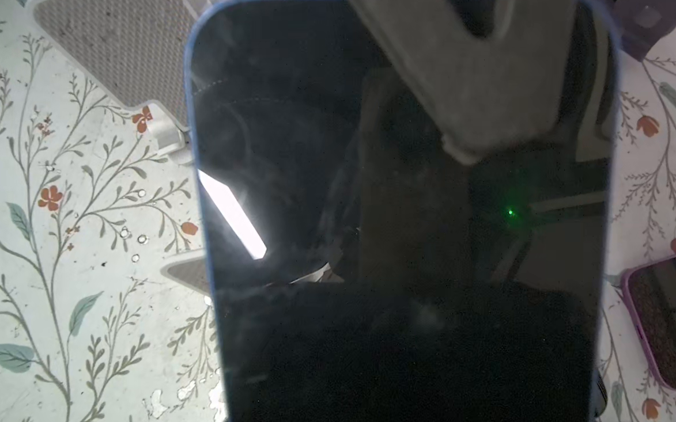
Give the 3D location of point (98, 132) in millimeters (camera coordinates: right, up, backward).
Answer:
(-159, 51, -305)

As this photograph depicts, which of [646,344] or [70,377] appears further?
[70,377]

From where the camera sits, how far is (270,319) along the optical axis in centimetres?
7.3

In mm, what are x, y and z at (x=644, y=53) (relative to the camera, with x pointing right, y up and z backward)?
(217, 105, -236)

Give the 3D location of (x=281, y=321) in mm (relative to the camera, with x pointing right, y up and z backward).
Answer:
(-9, -18, -72)

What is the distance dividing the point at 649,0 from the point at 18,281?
0.44 m

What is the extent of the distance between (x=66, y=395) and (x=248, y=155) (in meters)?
0.27

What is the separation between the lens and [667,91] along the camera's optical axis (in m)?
0.24

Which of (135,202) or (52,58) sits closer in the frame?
(135,202)

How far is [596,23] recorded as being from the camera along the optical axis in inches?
2.08

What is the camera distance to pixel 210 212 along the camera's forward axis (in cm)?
7.2

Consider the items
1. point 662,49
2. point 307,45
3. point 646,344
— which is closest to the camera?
point 307,45

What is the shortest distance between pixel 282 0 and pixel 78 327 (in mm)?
279

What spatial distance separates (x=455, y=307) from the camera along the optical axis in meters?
0.07

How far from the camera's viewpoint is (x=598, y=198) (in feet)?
0.19

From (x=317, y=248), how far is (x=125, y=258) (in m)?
0.25

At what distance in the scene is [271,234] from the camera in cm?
7.0

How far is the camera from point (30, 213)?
0.30 m

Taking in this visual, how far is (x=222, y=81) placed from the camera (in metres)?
0.07

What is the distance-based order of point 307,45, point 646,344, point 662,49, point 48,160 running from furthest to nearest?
point 48,160 > point 662,49 > point 646,344 > point 307,45

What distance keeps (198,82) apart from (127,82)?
200mm

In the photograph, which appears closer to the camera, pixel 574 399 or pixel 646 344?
pixel 574 399
